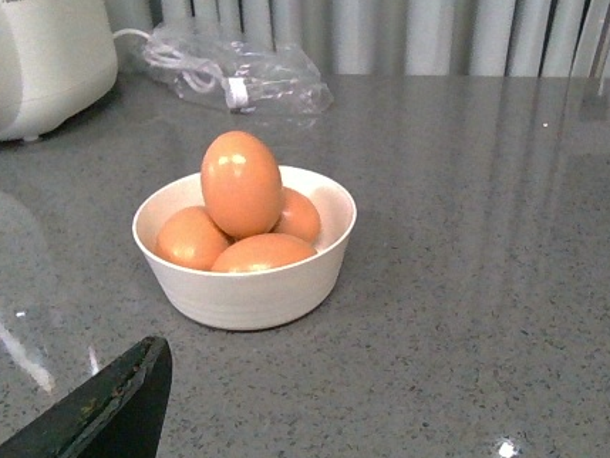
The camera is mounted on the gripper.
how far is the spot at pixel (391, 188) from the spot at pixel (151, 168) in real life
Approx. 7.9 in
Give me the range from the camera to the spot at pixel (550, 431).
Approx. 9.2 in
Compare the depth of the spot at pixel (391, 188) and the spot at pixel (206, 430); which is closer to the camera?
The spot at pixel (206, 430)
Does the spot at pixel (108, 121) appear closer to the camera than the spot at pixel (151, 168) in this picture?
No
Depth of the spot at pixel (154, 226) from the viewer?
Approx. 12.5 in
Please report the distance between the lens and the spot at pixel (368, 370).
Approx. 10.6 in
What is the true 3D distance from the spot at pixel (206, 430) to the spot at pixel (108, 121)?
Approx. 16.5 in
